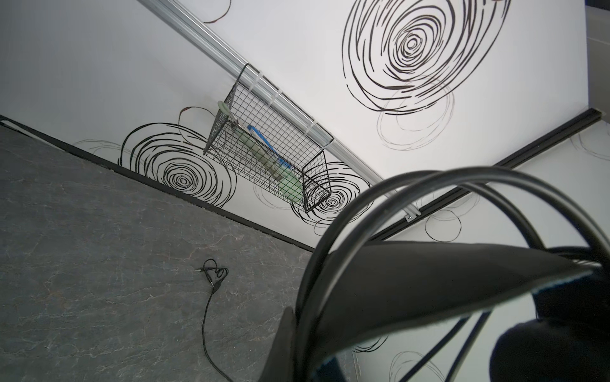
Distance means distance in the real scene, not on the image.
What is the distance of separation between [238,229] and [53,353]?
445 millimetres

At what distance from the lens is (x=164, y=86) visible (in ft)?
1.585

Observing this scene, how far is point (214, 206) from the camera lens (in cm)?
73.2

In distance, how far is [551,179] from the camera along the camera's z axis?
0.615 m

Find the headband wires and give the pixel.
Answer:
(429, 180)

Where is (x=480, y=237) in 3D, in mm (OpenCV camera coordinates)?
(571, 129, 683)

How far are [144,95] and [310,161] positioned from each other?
42.4 cm

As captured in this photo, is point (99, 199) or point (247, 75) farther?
point (99, 199)

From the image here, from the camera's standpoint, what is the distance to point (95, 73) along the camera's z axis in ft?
1.489

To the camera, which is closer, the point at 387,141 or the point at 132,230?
the point at 132,230

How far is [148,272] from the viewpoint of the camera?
49.3 cm

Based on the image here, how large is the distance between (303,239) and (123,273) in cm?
60.8

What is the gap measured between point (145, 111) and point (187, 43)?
0.200 metres

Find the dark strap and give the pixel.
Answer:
(429,281)

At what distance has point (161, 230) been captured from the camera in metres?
0.560

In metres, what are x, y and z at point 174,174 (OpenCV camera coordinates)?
(-0.391, -0.055, 0.646)

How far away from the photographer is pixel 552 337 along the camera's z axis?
10.0 cm

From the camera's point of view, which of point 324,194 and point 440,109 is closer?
point 440,109

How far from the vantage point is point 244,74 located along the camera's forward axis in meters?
0.433
